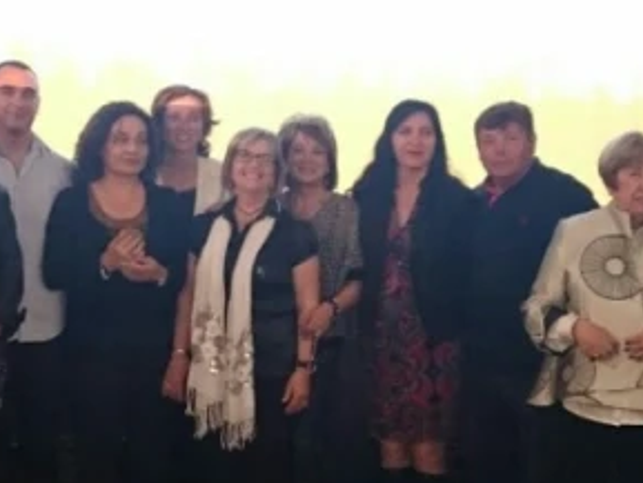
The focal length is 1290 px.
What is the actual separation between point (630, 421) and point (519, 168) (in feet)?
2.81

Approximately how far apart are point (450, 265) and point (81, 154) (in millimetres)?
1148

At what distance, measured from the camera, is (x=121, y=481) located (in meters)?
4.04

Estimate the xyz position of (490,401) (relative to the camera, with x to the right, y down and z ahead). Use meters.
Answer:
(0.53, 0.51, 4.05)

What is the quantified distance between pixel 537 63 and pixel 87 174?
1.92 meters

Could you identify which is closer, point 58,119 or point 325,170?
point 325,170

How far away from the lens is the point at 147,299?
3.81m

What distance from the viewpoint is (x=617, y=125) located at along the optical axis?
16.2 feet

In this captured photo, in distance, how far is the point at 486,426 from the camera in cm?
409

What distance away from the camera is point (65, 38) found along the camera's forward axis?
4.78m

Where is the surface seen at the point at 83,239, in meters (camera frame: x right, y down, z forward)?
(-0.70, -0.01, 3.74)

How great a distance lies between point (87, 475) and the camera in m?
3.86

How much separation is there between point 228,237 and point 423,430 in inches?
33.0

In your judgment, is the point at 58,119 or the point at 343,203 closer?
the point at 343,203

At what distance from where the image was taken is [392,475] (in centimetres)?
403

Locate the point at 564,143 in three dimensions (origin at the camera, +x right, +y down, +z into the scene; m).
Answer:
(0.92, -0.37, 4.94)

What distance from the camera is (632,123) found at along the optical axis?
4960 mm

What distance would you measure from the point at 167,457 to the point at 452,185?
48.9 inches

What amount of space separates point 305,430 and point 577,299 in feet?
4.08

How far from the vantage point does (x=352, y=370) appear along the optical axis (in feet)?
15.7
